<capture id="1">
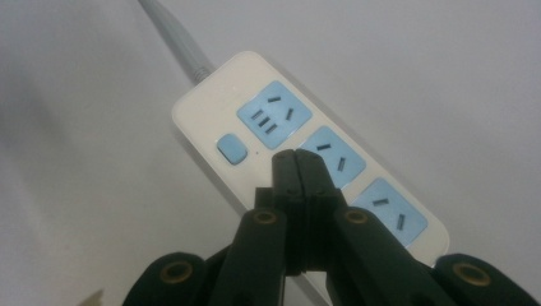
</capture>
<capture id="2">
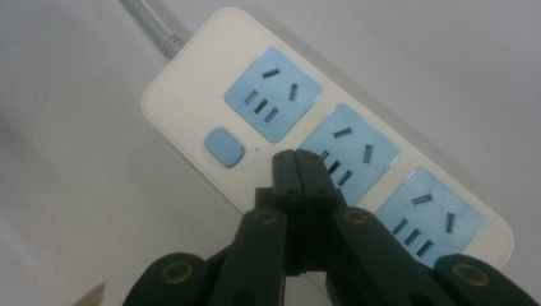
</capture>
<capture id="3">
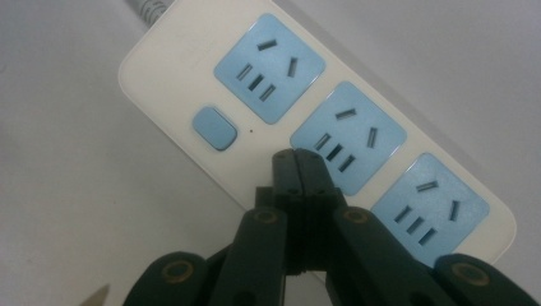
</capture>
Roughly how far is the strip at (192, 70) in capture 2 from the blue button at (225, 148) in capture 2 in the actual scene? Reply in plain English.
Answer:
Approximately 4.2 cm.
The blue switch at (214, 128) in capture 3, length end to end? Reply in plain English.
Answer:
I'd guess 1.8 cm.
